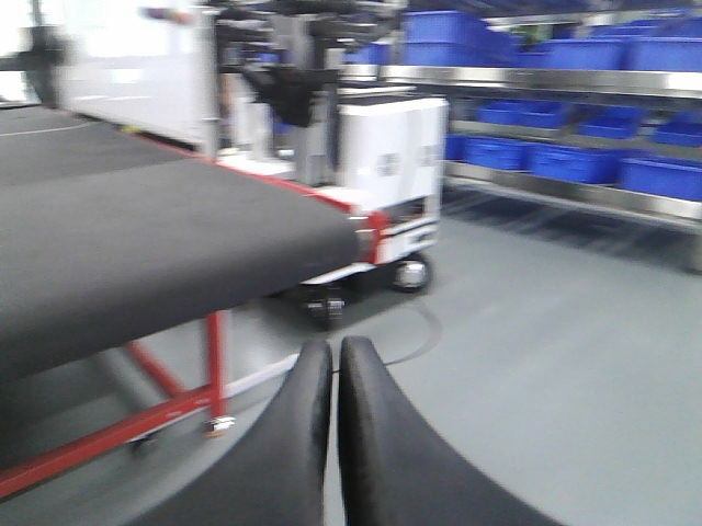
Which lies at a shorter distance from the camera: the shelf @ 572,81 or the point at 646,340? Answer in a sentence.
When the shelf @ 572,81 and the point at 646,340 are compared by distance to the camera, the closer is the point at 646,340.
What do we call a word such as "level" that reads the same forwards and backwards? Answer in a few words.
A palindrome
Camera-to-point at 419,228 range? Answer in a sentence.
The distance between the lens and the point at 419,228 is 2.30 meters.
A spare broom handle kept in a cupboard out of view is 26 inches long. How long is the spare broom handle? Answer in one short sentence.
The spare broom handle is 26 inches long.
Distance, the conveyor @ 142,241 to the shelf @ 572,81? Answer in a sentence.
The straight-line distance between the conveyor @ 142,241 and the shelf @ 572,81 is 2.55 meters.
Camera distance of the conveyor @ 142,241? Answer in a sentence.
The distance from the camera to the conveyor @ 142,241 is 0.78 meters.
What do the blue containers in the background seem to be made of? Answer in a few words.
Blue plastic
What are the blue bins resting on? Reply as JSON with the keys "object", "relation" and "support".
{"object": "blue bins", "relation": "on", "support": "metal shelves"}
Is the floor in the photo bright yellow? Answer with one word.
No
